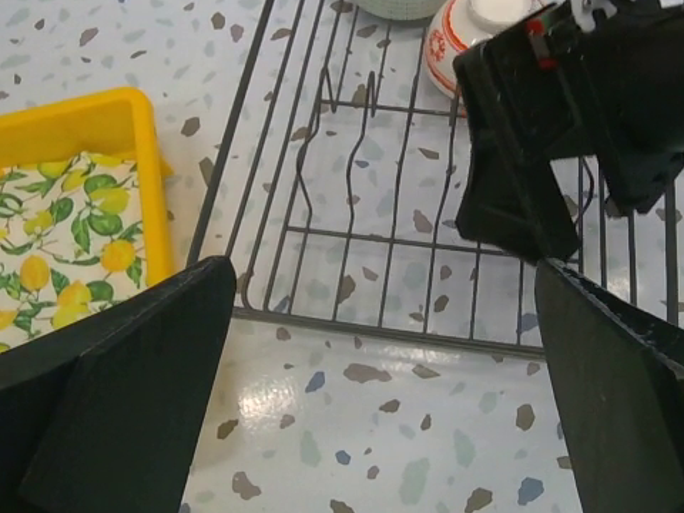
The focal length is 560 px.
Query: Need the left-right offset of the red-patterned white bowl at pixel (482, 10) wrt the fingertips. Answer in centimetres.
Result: 6.0 centimetres right
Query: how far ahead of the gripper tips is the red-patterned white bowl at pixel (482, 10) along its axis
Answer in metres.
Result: About 0.279 metres
